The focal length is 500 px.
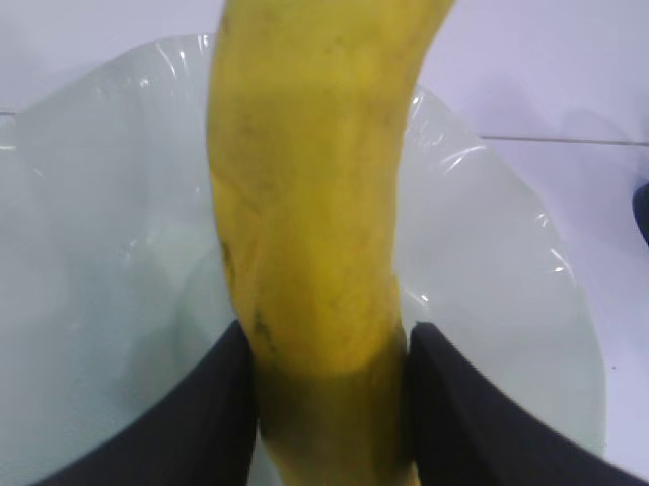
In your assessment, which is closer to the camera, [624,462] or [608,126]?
[624,462]

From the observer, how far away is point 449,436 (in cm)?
8.2

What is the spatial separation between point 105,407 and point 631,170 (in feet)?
1.222

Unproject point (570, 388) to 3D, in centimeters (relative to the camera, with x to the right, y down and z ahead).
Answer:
(9.0, 6.0, 18.5)

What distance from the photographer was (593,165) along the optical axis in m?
0.353

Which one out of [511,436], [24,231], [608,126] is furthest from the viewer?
[608,126]

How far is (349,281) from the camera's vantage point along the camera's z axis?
8.8cm

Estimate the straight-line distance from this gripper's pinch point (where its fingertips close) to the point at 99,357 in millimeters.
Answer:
95

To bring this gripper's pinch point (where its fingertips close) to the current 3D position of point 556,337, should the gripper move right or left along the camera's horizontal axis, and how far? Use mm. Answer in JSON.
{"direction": "right", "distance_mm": 88}

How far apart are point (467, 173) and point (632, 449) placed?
16.1 centimetres

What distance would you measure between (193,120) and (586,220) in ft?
0.826

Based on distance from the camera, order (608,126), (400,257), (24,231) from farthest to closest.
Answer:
(608,126), (400,257), (24,231)

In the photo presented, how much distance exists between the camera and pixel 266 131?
81mm

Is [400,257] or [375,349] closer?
[375,349]

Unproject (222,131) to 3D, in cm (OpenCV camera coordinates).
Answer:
(-1.8, -1.6, 8.6)

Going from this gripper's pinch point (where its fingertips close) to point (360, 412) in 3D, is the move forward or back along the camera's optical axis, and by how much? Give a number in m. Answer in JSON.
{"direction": "back", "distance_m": 0.024}

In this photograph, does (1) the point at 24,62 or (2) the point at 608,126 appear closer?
(1) the point at 24,62

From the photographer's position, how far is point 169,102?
0.659 ft

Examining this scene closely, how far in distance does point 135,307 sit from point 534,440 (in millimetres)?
154

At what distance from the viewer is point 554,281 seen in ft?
0.684

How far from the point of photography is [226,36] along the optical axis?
3.29 inches

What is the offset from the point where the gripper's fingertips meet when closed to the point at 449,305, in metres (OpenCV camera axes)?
(0.054, 0.004, 0.106)

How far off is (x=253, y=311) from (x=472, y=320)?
148 millimetres

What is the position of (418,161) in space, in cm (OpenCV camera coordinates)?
(4.3, -3.0, 23.2)

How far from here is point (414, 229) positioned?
23.7 centimetres

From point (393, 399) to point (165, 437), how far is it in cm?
4.8

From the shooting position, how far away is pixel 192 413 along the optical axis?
80 mm
